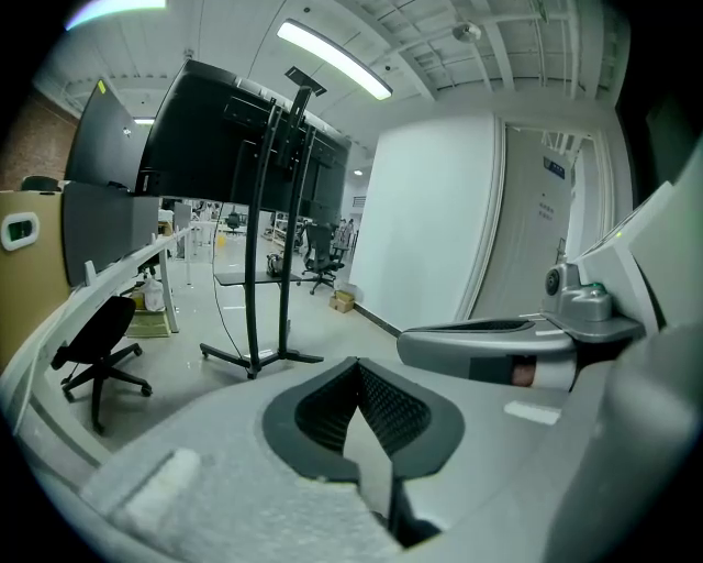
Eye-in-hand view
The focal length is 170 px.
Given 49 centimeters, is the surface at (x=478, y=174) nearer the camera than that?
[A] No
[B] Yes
A
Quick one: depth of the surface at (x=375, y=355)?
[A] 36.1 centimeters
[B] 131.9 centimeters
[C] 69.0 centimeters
B
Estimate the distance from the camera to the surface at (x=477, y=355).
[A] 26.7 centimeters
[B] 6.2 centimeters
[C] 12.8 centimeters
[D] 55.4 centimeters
B
